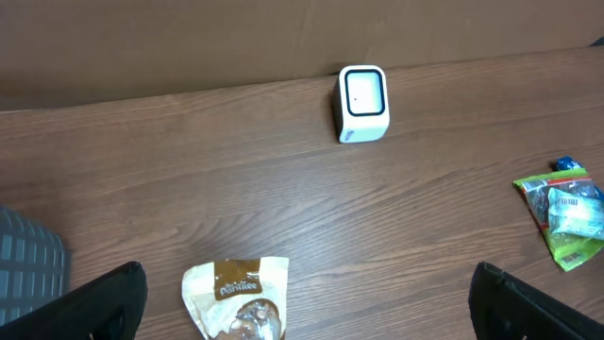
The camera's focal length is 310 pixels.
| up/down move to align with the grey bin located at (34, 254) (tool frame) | down by 17.5 cm |
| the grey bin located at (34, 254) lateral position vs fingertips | left by 32.1 cm |
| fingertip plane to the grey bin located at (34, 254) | 20.7 cm |
